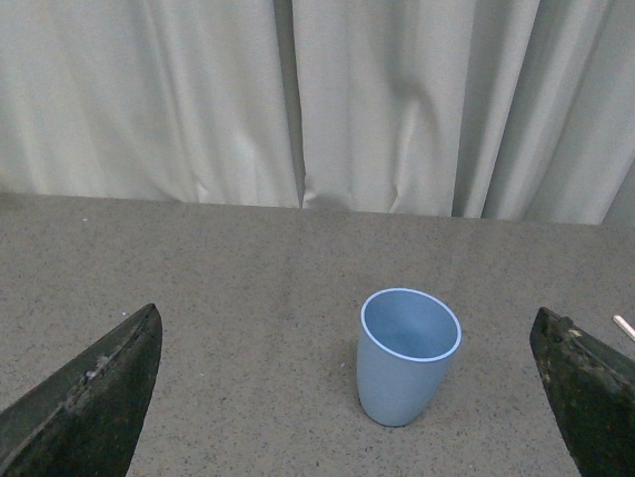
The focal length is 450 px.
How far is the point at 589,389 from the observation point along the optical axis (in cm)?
8.0

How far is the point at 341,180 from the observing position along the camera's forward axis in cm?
64.8

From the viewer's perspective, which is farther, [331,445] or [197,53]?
[197,53]

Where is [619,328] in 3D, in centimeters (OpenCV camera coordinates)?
(35.6, 10.6, 53.0)

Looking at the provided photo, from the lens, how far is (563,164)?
2.260 ft

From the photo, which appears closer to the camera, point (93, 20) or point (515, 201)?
point (93, 20)

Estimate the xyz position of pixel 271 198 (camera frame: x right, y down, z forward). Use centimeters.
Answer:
(-7.0, -6.1, 67.8)

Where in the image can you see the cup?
(404, 354)

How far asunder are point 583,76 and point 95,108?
67.1cm

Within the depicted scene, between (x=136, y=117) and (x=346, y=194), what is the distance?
0.316m

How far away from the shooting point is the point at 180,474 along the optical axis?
1.119 feet

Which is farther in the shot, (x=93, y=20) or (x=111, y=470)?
(x=93, y=20)

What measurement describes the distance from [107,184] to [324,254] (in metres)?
0.349

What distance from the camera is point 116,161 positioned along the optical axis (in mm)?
638

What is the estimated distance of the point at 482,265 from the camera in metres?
0.613

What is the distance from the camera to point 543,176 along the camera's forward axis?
0.703 metres

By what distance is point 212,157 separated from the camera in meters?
0.634

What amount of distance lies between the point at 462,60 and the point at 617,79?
232 millimetres
